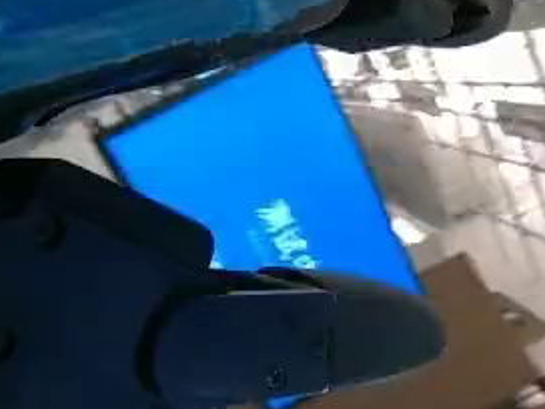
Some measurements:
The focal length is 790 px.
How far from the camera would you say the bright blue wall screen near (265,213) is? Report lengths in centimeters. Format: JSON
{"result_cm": 123.8}
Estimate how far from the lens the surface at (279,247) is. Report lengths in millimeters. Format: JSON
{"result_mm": 1258}
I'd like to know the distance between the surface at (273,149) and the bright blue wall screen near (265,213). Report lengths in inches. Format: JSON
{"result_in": 4.0}
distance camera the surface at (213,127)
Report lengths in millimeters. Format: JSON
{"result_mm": 1180}
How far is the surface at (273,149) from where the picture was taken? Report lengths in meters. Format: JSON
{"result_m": 1.217}
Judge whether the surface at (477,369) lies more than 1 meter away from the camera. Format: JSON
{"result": true}
